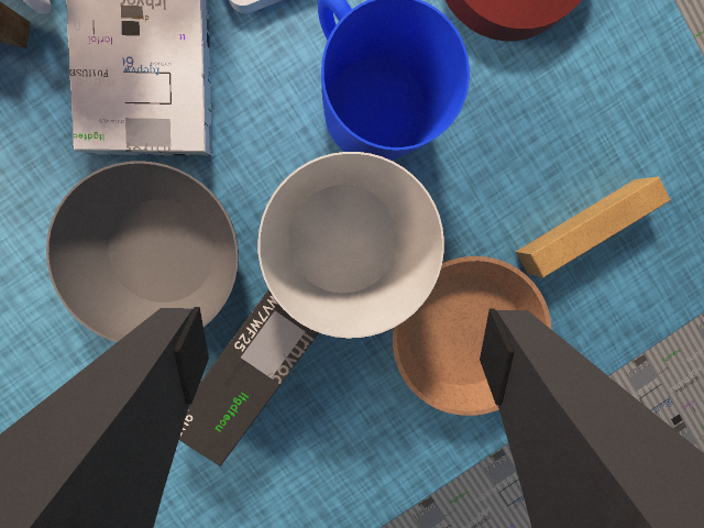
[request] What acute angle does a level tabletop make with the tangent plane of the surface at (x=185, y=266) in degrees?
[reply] About 0°
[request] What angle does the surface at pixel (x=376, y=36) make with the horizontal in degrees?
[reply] About 88°
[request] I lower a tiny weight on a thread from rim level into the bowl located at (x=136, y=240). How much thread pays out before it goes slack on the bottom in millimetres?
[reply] About 38 millimeters
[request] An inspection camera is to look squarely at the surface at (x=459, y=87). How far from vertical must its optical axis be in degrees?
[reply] About 89°
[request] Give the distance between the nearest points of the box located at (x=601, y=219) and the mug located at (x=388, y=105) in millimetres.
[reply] About 116 millimeters
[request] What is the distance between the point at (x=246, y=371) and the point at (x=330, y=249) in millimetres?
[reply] About 110 millimeters
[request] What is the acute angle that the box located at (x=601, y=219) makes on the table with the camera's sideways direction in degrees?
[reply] About 31°
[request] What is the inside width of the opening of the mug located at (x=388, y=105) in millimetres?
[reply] About 82 millimeters
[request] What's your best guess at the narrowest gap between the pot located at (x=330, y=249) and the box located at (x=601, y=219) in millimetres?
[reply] About 89 millimeters
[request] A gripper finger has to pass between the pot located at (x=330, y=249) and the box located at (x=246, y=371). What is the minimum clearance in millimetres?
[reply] About 6 millimeters
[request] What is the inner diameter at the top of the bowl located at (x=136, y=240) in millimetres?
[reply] About 122 millimeters
